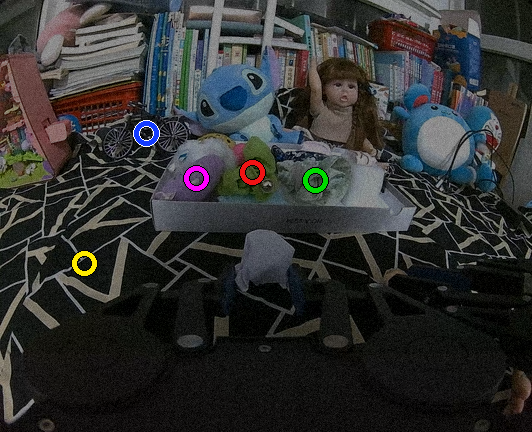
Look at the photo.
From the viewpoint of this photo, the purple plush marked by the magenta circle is 0.224 metres away.
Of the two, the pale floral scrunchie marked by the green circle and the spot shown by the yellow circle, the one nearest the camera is the spot shown by the yellow circle.
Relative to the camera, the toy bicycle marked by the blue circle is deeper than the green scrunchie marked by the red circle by 0.183 metres.
